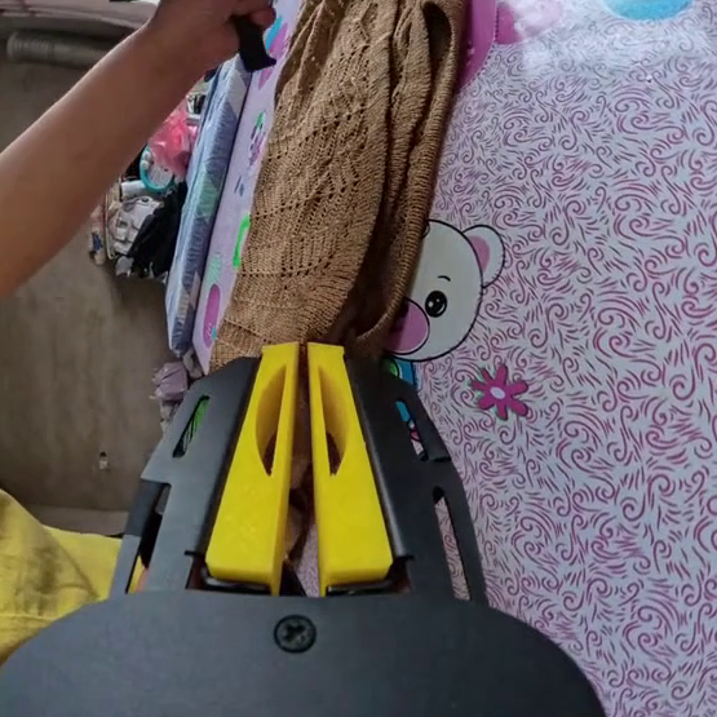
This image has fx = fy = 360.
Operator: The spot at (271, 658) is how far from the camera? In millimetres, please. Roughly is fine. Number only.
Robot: 41
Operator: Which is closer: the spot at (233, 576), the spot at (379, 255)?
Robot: spot at (233, 576)
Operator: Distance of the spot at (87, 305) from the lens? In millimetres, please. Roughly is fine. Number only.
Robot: 2665
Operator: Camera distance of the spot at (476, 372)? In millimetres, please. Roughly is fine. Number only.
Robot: 245
